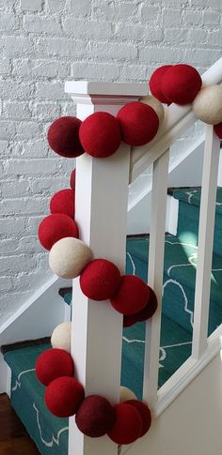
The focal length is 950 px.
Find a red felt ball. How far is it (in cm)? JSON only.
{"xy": [100, 134], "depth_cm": 189.2}
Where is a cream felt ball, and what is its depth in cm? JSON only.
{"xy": [69, 257], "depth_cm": 195.0}
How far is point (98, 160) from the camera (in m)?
1.971
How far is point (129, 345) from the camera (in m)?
2.512
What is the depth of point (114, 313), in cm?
205.0
